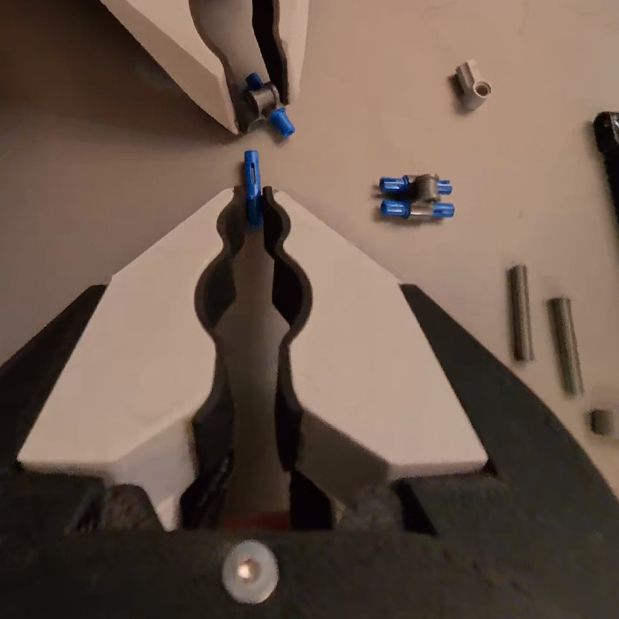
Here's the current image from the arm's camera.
range to the spot at (98,327): 82 mm
range to the spot at (190,134): 149 mm
range to the spot at (512,60): 180 mm
range to the spot at (271,472): 146 mm
range to the spot at (416,104): 169 mm
range to the spot at (448,34): 175 mm
